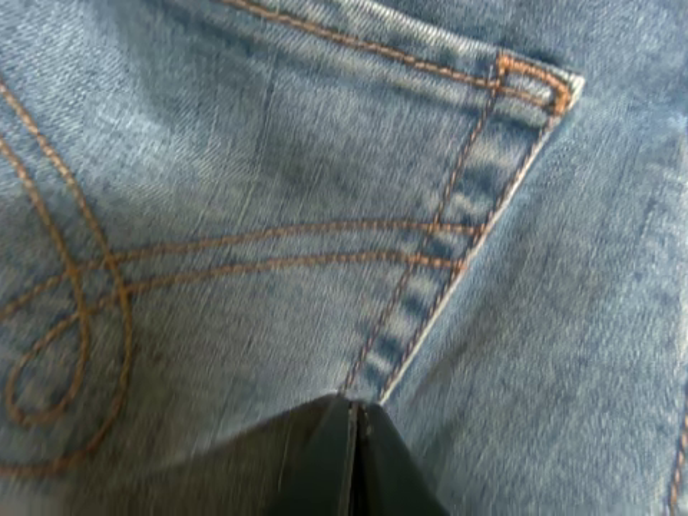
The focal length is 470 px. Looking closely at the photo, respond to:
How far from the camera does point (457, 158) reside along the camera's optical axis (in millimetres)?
122

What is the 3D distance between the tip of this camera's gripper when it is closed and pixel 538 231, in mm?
71

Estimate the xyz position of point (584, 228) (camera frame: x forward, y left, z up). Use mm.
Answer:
(124, -65, 8)

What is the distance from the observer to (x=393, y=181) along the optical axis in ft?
0.393

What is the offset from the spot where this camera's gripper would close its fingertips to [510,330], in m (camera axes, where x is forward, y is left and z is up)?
(0.022, -0.040, 0.015)

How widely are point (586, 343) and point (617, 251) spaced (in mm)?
27

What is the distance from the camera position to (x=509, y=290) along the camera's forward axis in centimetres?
12.0

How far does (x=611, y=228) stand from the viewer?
12.4cm

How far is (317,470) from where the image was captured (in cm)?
6.5

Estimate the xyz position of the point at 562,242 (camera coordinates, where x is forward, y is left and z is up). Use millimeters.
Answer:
(123, -59, 4)

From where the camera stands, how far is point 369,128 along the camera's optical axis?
0.120 metres

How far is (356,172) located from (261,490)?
78 millimetres

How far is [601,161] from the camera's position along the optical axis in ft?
0.424

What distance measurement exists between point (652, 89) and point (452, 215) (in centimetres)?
7.8

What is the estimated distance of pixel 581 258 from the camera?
12.2 centimetres

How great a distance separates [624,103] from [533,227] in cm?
5.0

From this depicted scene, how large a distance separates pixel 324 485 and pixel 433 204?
0.256 feet

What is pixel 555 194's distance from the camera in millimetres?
126

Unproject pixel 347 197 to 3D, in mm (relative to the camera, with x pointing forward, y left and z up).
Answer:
(118, -1, 15)
